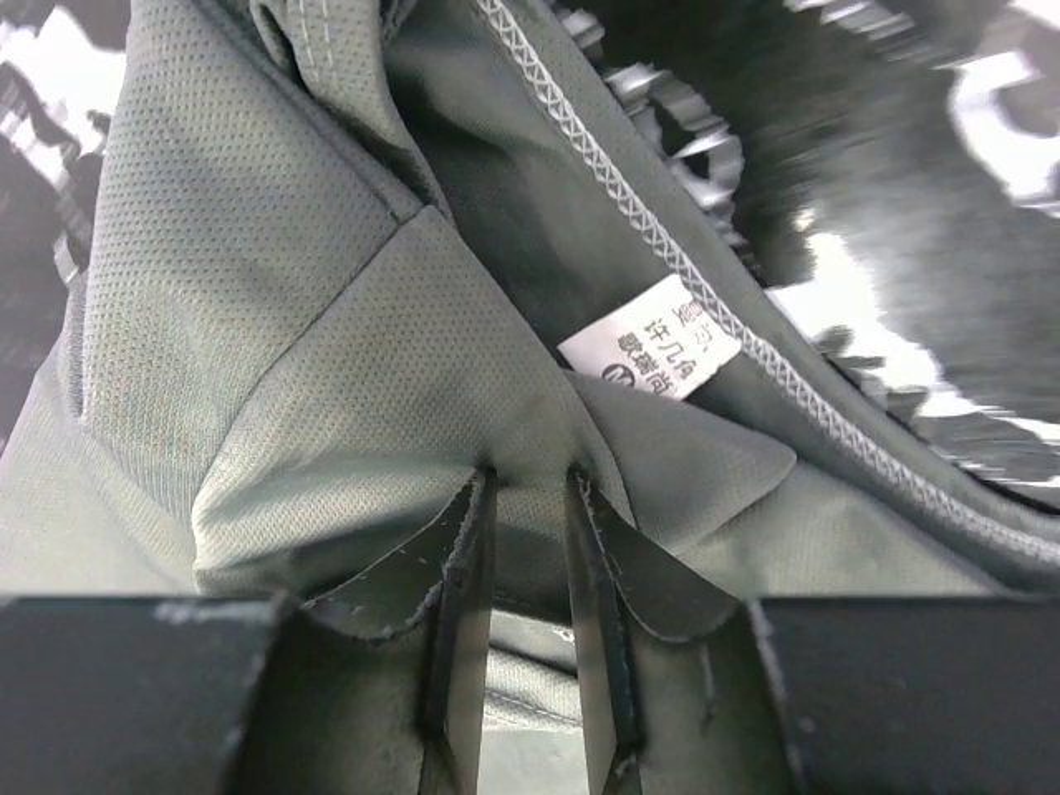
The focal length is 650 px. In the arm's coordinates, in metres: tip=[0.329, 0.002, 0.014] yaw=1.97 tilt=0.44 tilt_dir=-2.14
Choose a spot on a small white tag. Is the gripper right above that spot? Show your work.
Small white tag: at (660, 346)
Where the gripper would land: (529, 488)
Error right in the image ≈ 0.027 m
Error up in the image ≈ 0.038 m
Image right, in the arm's axes = (cos(yaw), sin(yaw)) = (cos(1.97), sin(1.97)) = (-0.389, 0.921)
Image up, in the arm's axes = (-sin(yaw), cos(yaw)) = (-0.921, -0.389)
Move = error right × image right + error up × image up = 0.027 × (-0.389, 0.921) + 0.038 × (-0.921, -0.389) = (-0.046, 0.010) m
Target = tip + move = (0.329, 0.002) + (-0.046, 0.010) = (0.283, 0.012) m
Distance to move = √((-0.046)² + 0.010²) = 0.047 m
Lined up (within 0.02 m)? 0.047 ≥ 0.02, so no
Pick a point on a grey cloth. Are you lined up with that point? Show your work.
Grey cloth: at (295, 351)
Where the gripper would land: (529, 488)
Error right in the image ≈ -0.038 m
Error up in the image ≈ 0.040 m
Image right, in the arm's axes = (cos(yaw), sin(yaw)) = (cos(1.97), sin(1.97)) = (-0.389, 0.921)
Image up, in the arm's axes = (-sin(yaw), cos(yaw)) = (-0.921, -0.389)
Move = error right × image right + error up × image up = -0.038 × (-0.389, 0.921) + 0.040 × (-0.921, -0.389) = (-0.022, -0.051) m
Target = tip + move = (0.329, 0.002) + (-0.022, -0.051) = (0.307, -0.049) m
Distance to move = √((-0.022)² + (-0.051)²) = 0.056 m
Lined up (within 0.02 m)? 0.056 ≥ 0.02, so no
